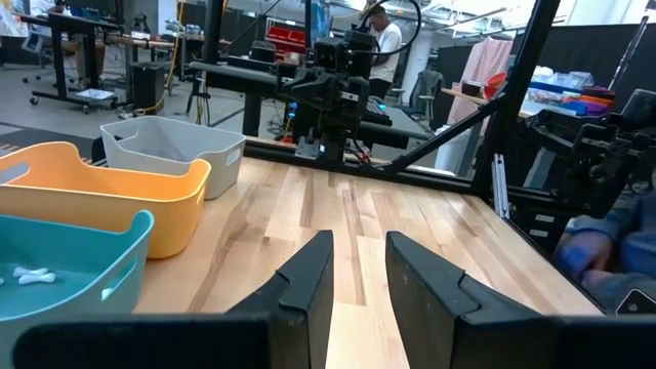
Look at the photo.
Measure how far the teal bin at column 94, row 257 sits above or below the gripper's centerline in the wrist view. 4.4in down
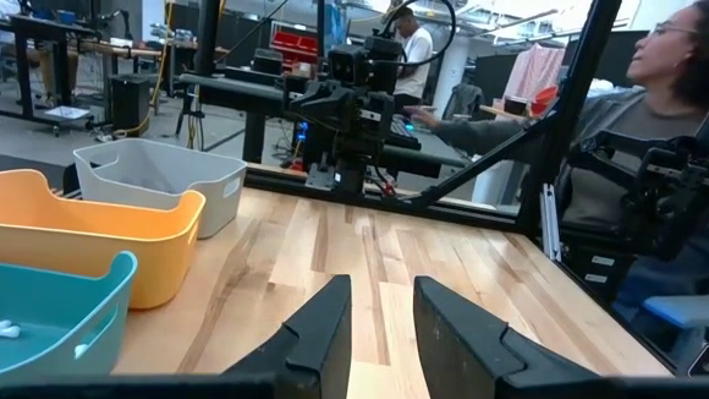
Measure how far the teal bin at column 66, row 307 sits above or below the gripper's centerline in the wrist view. 4.4in down
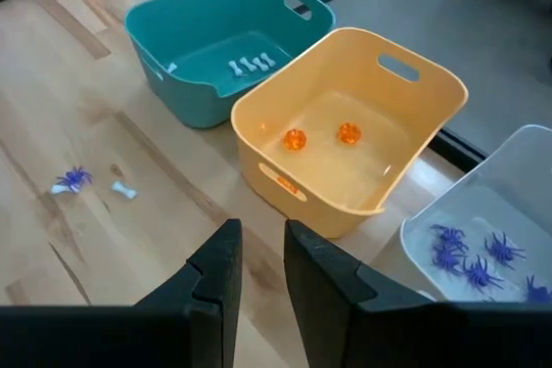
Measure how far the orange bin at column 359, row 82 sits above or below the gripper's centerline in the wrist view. 1.2in up
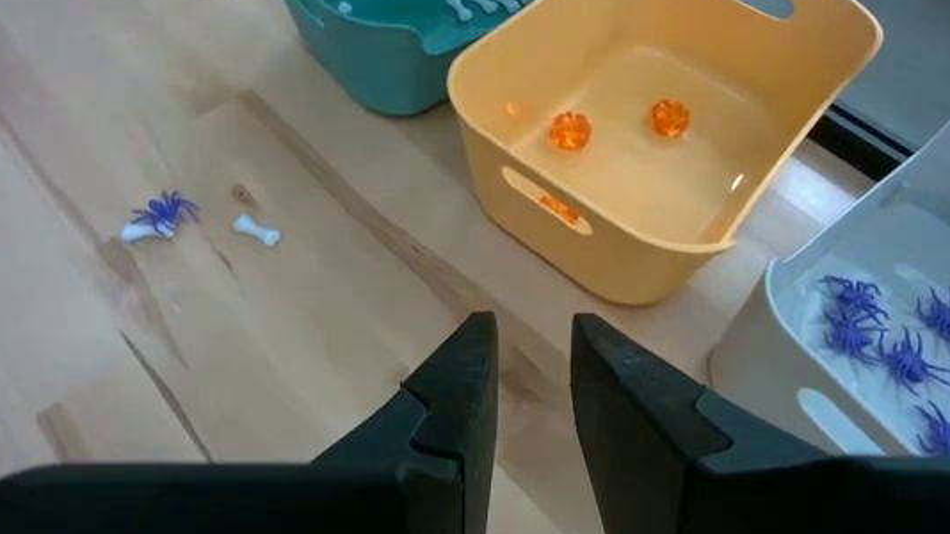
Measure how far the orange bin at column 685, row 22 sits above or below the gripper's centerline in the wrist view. 2.4in up
